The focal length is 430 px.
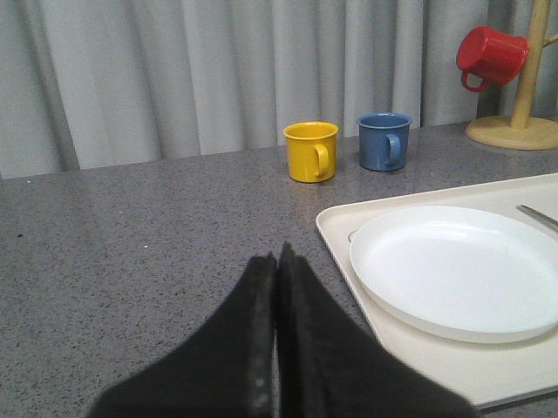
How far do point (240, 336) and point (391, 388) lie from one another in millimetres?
27

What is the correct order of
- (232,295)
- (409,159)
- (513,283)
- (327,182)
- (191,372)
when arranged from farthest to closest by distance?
(409,159), (327,182), (513,283), (232,295), (191,372)

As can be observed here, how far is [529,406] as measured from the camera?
0.265 meters

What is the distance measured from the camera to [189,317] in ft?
1.194

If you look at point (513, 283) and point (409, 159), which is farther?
point (409, 159)

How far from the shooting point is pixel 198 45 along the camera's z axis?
26.64 inches

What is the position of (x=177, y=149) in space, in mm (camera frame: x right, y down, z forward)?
(-179, -71, 750)

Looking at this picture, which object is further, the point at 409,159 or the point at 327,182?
the point at 409,159

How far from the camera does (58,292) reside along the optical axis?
0.411 m

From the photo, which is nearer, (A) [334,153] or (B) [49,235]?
(B) [49,235]

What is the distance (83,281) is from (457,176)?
484 mm

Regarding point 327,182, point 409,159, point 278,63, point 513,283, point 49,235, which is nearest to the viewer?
point 513,283

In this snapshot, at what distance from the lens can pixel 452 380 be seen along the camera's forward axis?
0.945 ft

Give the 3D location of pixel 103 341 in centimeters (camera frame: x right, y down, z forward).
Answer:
(-14.1, 12.2, 34.5)

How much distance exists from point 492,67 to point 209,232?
49.0 centimetres

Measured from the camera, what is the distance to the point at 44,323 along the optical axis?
37.0cm

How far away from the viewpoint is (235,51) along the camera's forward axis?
703 millimetres

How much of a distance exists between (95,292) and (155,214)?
0.157 meters

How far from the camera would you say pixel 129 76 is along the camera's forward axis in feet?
2.200

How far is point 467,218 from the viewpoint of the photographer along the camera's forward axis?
0.454 metres

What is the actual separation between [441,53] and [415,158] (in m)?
0.231

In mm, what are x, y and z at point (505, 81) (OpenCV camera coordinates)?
(345, -166, 661)

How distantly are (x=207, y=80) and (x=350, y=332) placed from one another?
2.194 ft
